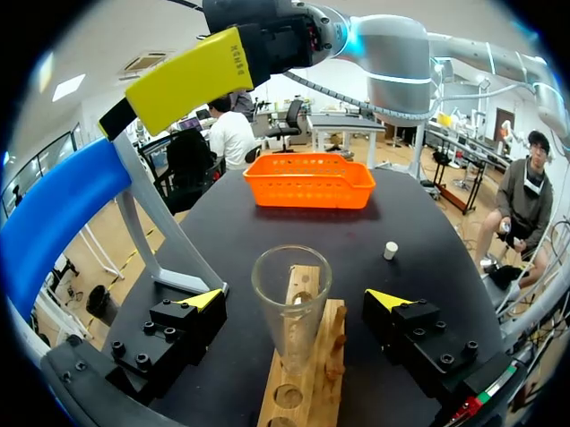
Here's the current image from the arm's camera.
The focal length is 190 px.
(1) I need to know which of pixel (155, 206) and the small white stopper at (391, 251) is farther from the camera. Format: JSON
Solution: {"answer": "small white stopper at (391, 251)"}
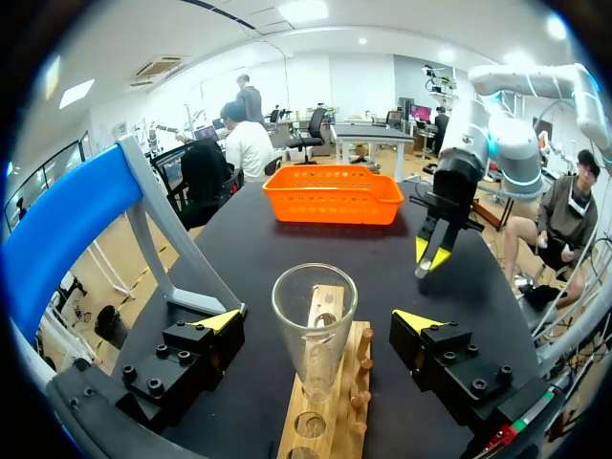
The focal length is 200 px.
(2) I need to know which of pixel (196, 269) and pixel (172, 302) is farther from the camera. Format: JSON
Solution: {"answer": "pixel (172, 302)"}
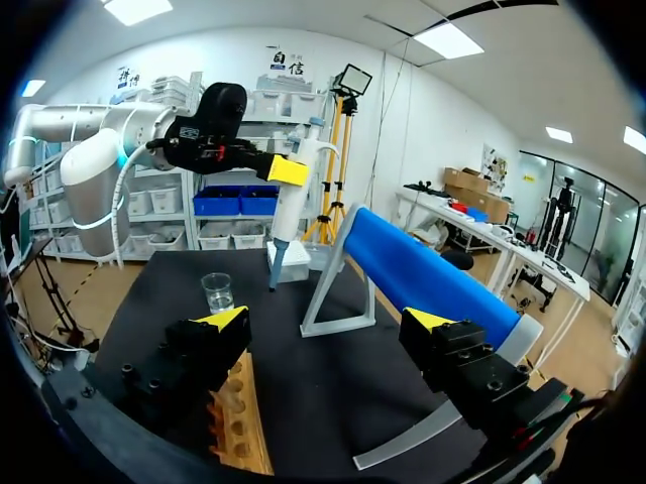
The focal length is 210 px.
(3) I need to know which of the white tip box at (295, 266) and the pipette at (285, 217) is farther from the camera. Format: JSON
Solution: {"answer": "white tip box"}
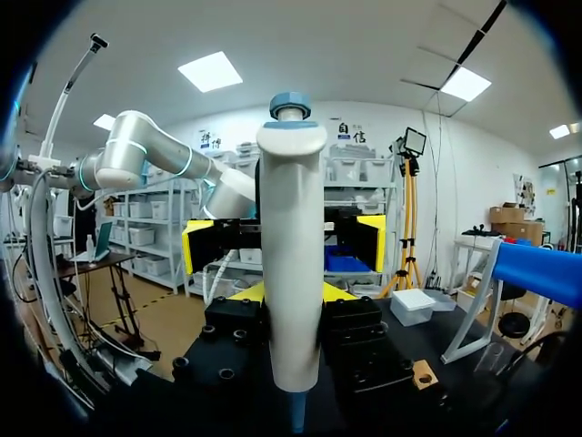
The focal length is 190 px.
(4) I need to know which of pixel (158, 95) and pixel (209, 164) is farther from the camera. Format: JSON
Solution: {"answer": "pixel (158, 95)"}
